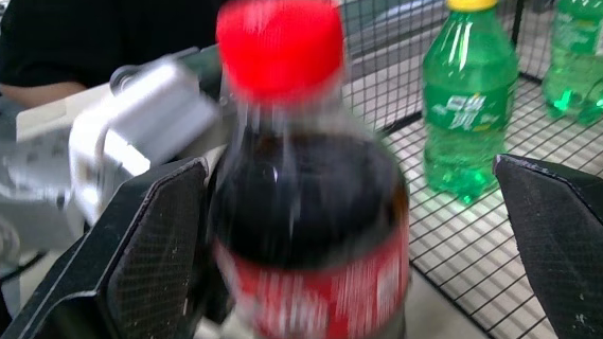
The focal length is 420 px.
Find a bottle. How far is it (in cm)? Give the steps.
Pixel: (471, 67)
Edges: (424, 87), (514, 87)
Apparent size = 514 - 424 = 90 px
Physical size ≈ 5.6 cm
Depth = focal length * physical size / apparent size = 420 * 5.6 / 90 = 26.1 cm
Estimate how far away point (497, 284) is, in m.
0.252
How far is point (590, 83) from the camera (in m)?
0.353
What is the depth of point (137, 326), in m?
0.064
